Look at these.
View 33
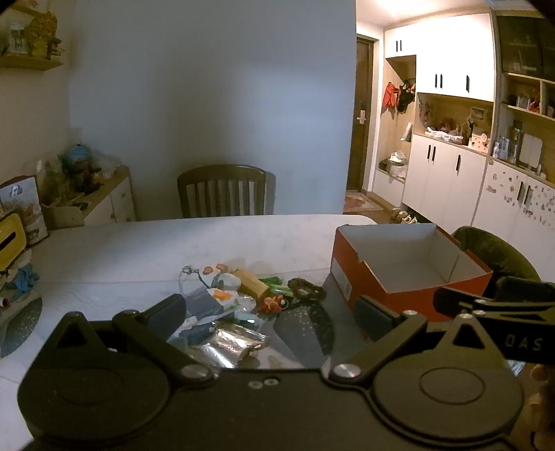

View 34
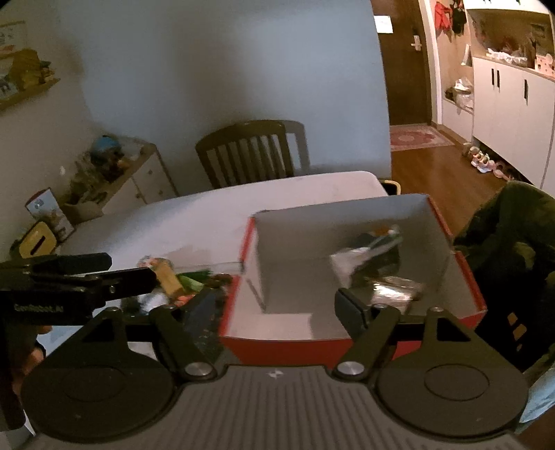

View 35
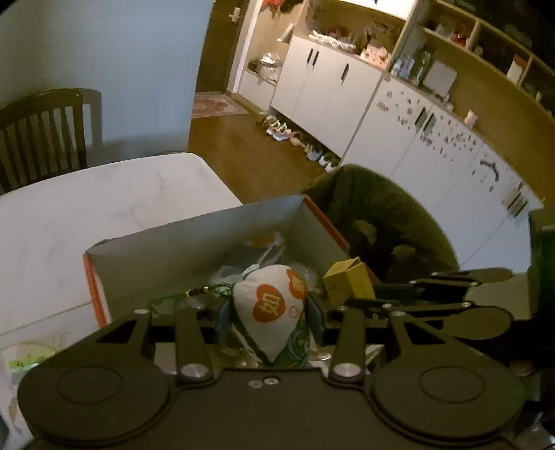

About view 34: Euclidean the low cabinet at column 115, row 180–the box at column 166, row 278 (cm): 93.7
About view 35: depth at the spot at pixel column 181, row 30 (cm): 75.0
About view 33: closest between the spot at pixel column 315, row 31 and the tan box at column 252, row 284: tan box at column 252, row 284
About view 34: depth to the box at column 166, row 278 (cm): 43.2
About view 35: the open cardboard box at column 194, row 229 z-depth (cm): 24.8
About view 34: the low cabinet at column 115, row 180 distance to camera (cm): 107.8
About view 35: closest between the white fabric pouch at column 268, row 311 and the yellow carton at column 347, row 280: white fabric pouch
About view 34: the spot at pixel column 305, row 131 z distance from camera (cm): 123.8
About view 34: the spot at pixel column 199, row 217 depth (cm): 62.9
